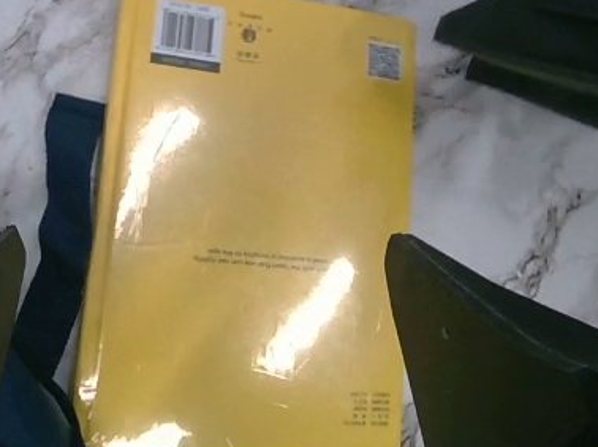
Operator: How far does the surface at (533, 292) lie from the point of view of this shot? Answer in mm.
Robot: 347 millimeters
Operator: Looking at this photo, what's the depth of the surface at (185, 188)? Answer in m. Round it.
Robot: 0.27 meters
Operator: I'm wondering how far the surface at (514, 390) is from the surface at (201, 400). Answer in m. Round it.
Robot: 0.20 meters
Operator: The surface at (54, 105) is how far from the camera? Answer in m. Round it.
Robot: 0.27 meters
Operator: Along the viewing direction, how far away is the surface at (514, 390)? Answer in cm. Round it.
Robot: 9 centimeters
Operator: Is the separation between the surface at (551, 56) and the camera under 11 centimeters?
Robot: no
